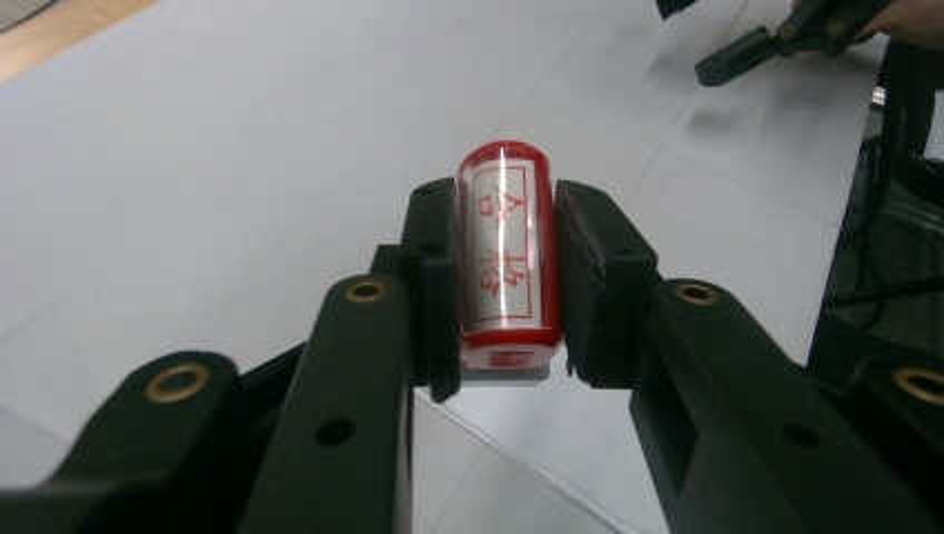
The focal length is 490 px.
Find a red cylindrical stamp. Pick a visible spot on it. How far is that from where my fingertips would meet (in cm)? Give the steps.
Where the fingertips would meet: pixel (493, 246), depth ≈ 10.8 cm
Red cylindrical stamp: pixel (508, 312), depth ≈ 10.0 cm
Ahead = object depth - fingertip depth = 10.0 - 10.8 = -0.8 cm
Right of the fingertips ≈ 0.3 cm
Down from the fingertips ≈ 1.4 cm
Distance = sqrt(ahead^2 + right^2 + down^2) = sqrt((-0.8)^2 + 0.3^2 + 1.4^2) = 1.6 cm
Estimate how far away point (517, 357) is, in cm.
10.6
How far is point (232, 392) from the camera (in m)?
0.063
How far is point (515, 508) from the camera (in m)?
0.189
